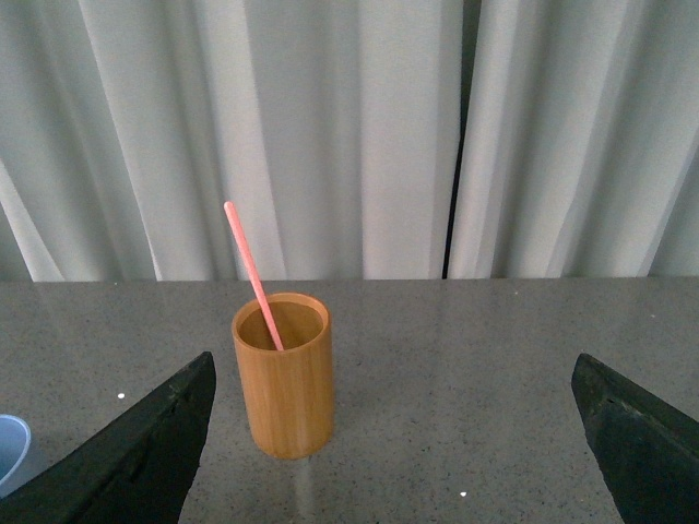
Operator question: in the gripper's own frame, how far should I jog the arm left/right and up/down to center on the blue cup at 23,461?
Left by 219 millimeters, then down by 178 millimeters.

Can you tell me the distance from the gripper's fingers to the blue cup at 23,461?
300 millimeters.

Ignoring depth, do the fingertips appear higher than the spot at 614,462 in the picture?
Yes.

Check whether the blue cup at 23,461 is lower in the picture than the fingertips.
Yes.

